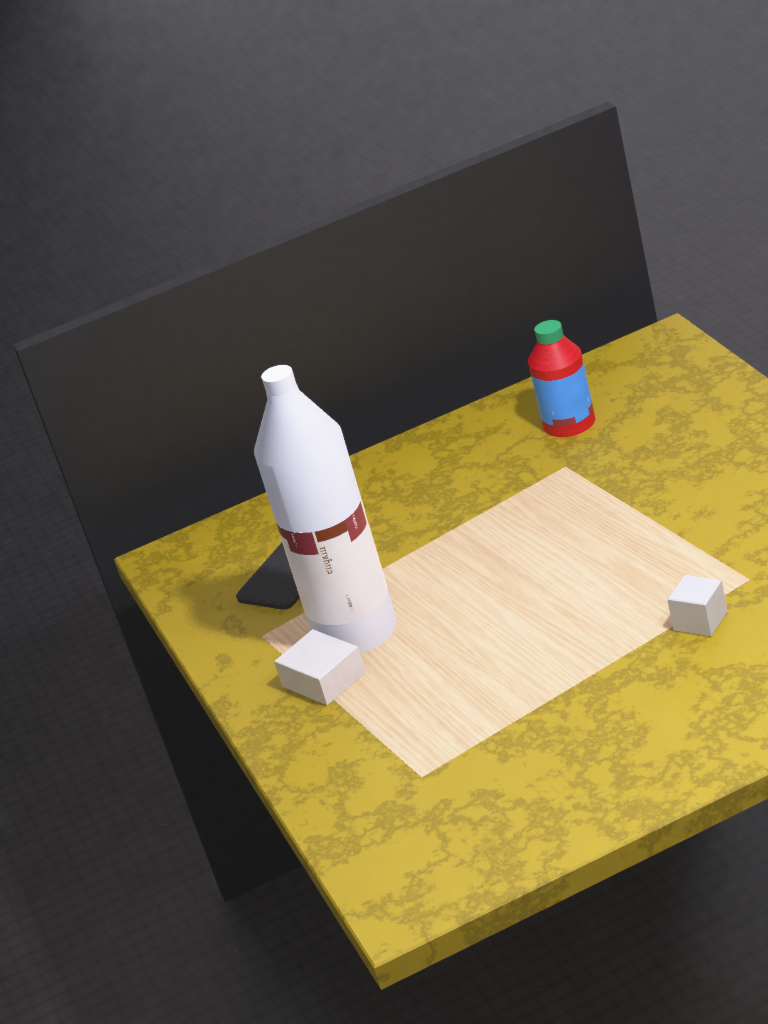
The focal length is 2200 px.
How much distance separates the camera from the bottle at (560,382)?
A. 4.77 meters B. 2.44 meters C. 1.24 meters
B.
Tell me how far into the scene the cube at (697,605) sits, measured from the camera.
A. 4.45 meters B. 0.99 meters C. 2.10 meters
C.
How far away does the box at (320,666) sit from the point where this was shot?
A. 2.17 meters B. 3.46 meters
A.
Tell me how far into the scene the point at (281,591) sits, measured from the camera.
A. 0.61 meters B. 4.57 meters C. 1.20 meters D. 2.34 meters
D.
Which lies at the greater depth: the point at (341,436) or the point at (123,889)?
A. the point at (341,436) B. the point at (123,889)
B.
